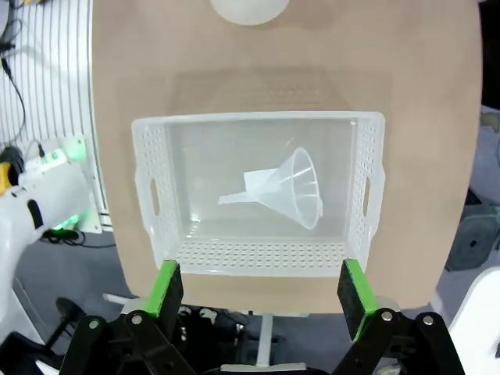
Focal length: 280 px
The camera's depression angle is 69 degrees.
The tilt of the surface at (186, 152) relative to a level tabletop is 0 degrees.
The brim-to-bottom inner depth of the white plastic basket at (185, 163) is 0.07 m.
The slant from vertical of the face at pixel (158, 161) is 3 degrees.
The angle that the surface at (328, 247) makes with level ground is 84 degrees.
